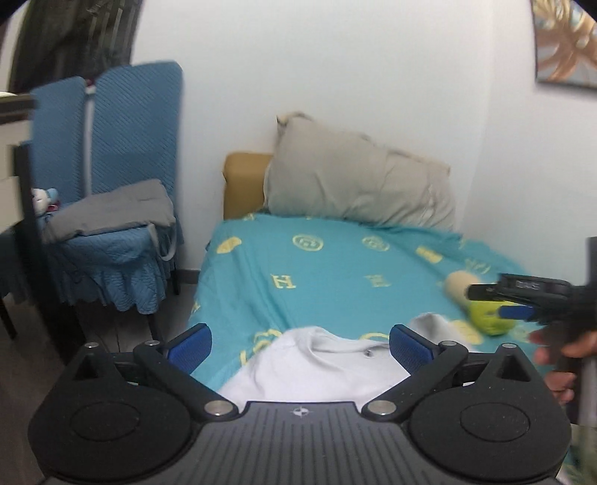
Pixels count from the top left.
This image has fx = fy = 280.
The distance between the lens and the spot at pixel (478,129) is 101 cm.
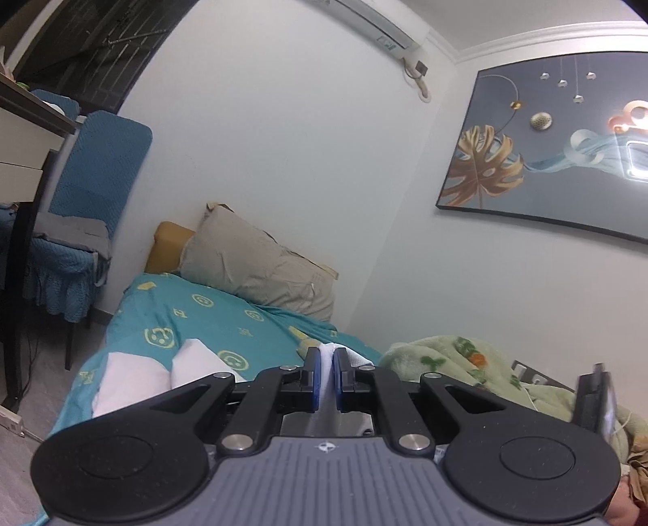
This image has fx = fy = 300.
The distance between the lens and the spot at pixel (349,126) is 146 cm.
